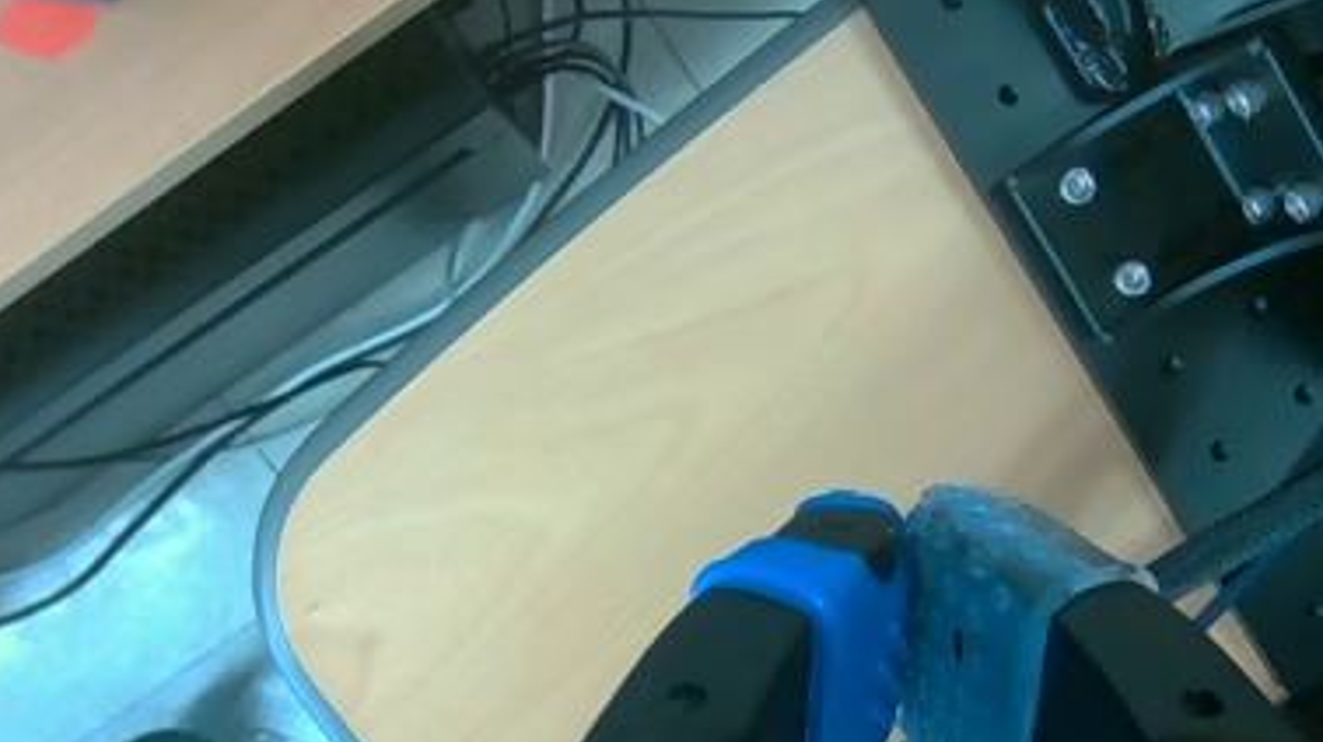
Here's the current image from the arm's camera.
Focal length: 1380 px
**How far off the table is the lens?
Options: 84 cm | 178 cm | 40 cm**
40 cm

